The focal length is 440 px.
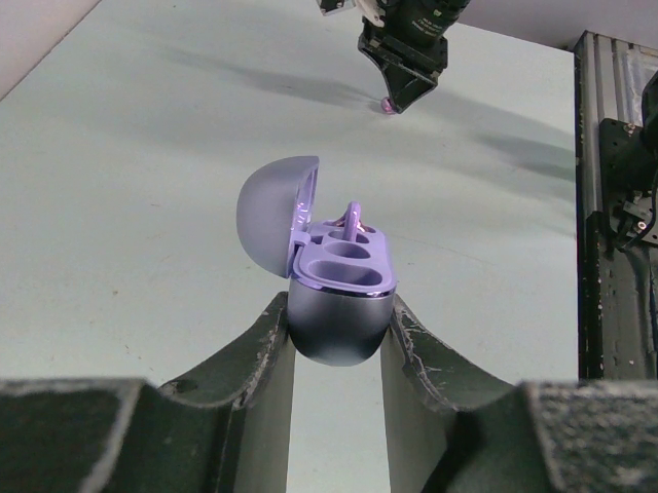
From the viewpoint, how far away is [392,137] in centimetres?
56.1

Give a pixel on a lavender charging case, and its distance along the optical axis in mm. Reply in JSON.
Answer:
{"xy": [340, 308], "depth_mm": 113}

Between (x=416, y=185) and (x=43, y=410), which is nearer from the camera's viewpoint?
(x=43, y=410)

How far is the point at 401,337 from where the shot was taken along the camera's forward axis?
0.10m

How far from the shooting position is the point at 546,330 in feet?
1.45

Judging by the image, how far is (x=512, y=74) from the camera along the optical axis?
0.65 meters

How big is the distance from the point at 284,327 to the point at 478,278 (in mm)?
383

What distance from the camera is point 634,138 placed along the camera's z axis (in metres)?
0.51

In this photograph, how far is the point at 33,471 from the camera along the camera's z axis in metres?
0.03

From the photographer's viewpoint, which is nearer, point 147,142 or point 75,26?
point 147,142

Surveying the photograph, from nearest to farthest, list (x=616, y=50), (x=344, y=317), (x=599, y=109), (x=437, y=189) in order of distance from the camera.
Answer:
(x=344, y=317), (x=437, y=189), (x=599, y=109), (x=616, y=50)

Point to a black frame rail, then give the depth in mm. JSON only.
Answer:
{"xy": [628, 308], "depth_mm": 456}

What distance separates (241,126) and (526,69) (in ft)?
1.44

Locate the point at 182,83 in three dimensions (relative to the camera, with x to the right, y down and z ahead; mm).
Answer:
(-189, -212, 581)

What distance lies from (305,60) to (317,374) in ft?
2.01

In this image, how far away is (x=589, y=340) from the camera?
0.45 meters

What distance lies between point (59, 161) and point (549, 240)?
1.847 ft

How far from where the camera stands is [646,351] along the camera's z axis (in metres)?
0.43

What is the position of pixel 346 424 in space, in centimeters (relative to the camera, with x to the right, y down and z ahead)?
(0.2, 1.8, 4.5)
